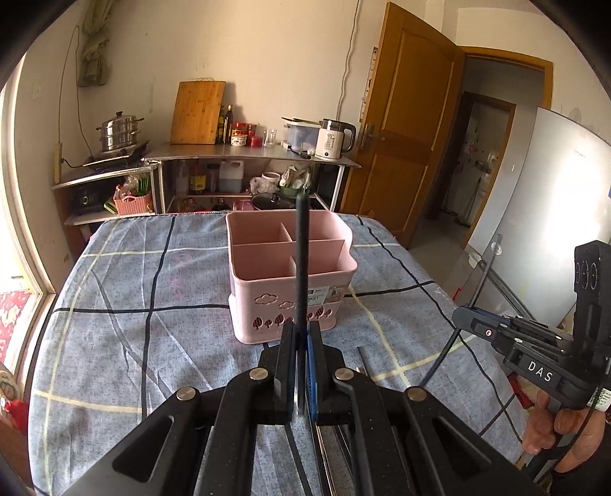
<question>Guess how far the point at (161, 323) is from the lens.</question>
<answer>27.9cm</answer>
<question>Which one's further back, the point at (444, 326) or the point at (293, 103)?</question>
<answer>The point at (293, 103)</answer>
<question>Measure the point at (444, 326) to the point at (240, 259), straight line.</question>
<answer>36.5cm</answer>
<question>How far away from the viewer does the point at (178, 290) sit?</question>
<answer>33.1cm</answer>
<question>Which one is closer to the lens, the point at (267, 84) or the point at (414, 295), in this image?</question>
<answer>The point at (414, 295)</answer>
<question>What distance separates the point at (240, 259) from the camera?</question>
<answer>25.7cm</answer>
